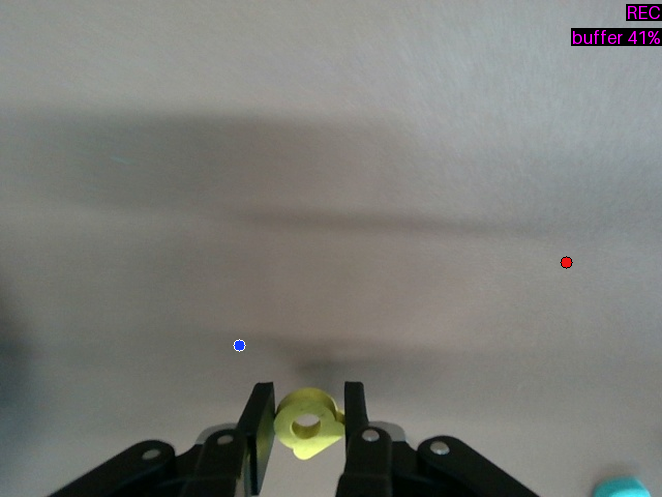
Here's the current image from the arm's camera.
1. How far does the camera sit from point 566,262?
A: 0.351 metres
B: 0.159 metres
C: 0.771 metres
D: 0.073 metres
B: 0.159 metres
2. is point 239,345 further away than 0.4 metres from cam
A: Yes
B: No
B: No
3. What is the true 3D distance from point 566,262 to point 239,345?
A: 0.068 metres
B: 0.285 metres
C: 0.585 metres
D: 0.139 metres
D: 0.139 metres
